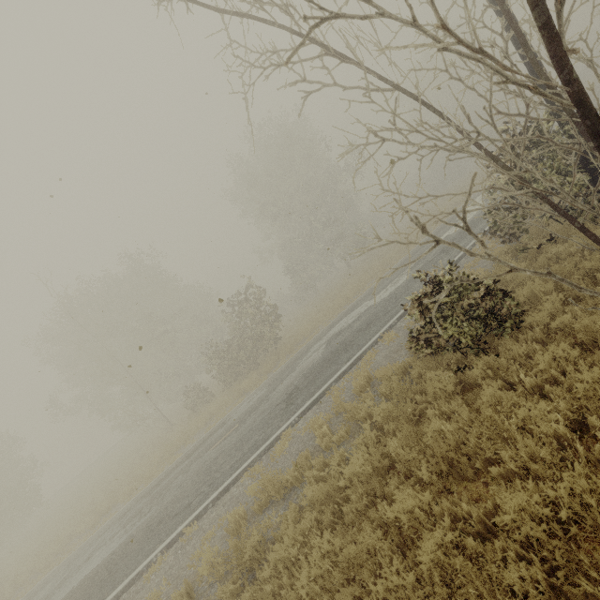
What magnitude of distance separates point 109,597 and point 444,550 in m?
9.19

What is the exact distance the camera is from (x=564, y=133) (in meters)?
7.18

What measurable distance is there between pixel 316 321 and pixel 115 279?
19.5 metres

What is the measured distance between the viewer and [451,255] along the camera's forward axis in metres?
13.2

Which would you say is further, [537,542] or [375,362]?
[375,362]

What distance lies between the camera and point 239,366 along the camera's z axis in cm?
2145

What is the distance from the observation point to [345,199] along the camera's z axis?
110 ft

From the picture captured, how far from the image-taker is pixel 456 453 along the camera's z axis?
4.75 meters

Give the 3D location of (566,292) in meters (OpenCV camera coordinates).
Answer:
(5.44, -0.16, 6.11)

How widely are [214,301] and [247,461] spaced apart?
107 feet

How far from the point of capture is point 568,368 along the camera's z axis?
4.40 meters

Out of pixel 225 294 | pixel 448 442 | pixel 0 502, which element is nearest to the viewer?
pixel 448 442

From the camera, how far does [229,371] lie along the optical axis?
2056 centimetres

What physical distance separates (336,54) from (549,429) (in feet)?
22.8

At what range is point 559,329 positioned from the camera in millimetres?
5492

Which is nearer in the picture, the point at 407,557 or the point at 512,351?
the point at 407,557

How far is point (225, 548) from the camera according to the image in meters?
6.51

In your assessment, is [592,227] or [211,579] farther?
[592,227]

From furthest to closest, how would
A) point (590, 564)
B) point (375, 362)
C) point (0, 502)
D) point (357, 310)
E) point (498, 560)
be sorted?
point (0, 502)
point (357, 310)
point (375, 362)
point (498, 560)
point (590, 564)
